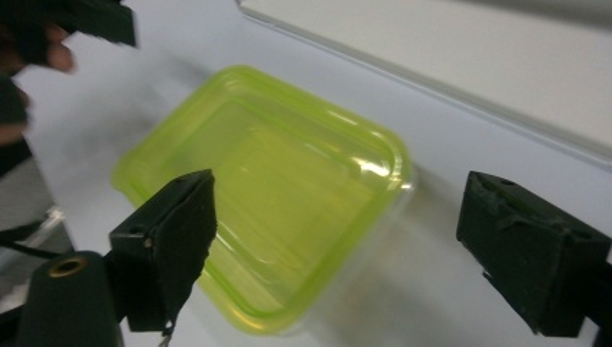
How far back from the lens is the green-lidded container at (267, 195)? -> about 0.212 m
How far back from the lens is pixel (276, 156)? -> about 0.227 m
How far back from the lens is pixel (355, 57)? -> about 0.250 m
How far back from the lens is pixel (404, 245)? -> about 0.171 m
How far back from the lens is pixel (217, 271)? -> about 0.194 m
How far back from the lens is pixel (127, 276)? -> about 0.063 m
